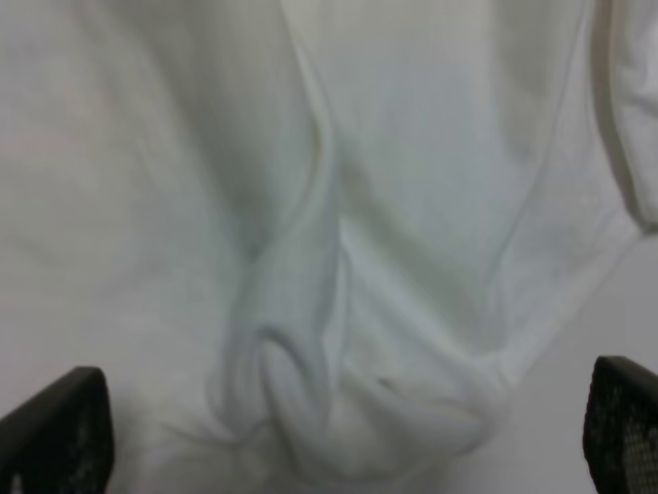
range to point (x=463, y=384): 0.177m.
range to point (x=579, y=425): 0.194m.
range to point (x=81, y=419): 0.106m.
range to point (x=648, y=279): 0.191m.
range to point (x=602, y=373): 0.113m.
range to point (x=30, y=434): 0.092m.
